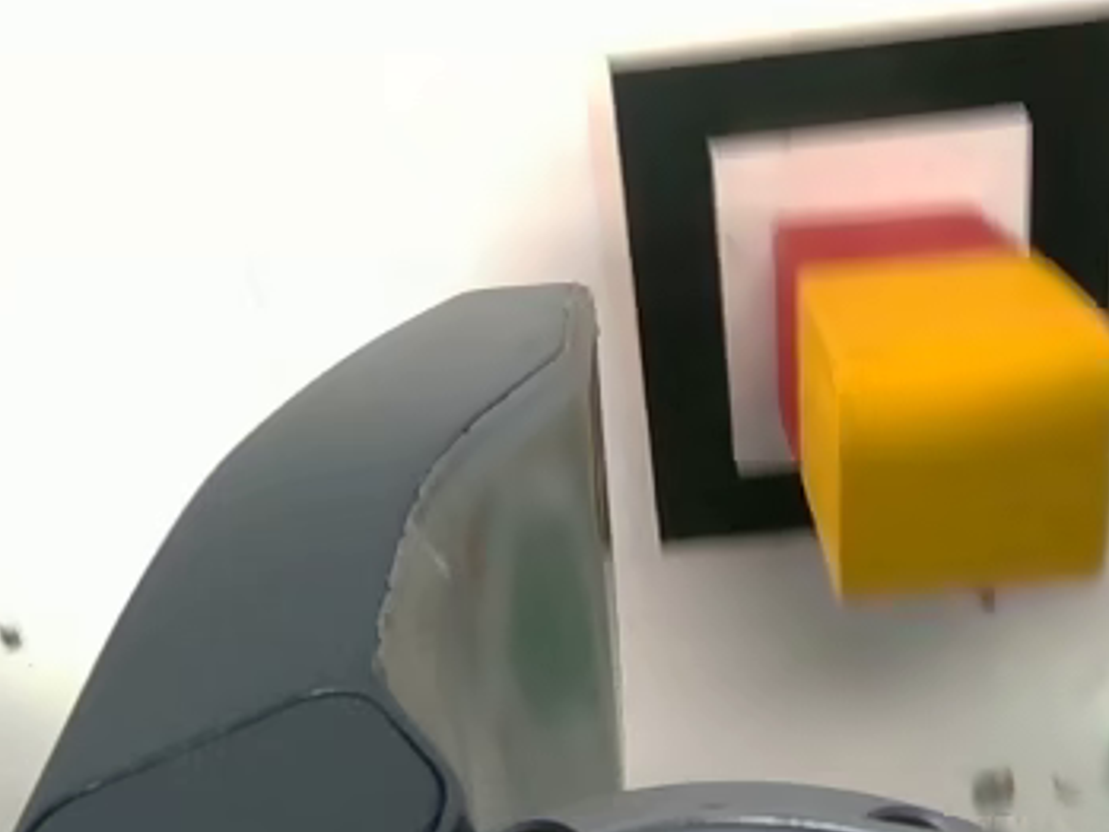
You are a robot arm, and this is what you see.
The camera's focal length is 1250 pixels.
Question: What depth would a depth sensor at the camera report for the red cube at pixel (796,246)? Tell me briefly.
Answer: Close to 9.5in.

